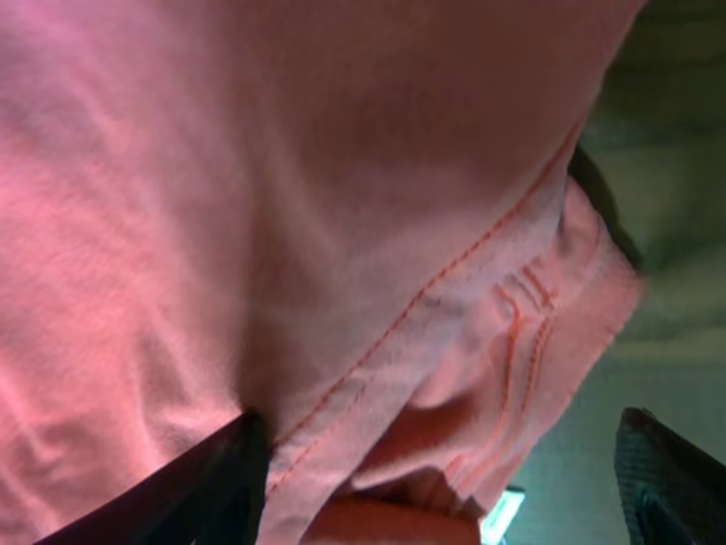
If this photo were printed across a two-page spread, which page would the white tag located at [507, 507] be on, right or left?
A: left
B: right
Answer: B
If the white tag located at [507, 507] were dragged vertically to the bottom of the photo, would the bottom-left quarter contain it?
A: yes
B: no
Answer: B
